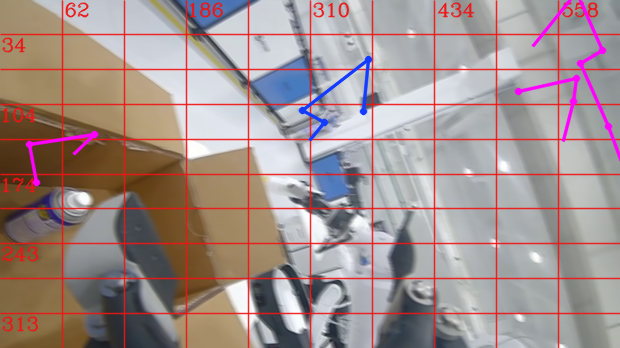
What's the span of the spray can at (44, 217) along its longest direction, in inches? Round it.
Roughly 4 inches.
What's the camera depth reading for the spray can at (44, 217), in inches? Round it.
Roughly 11 inches.
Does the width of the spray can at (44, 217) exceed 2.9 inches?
No.
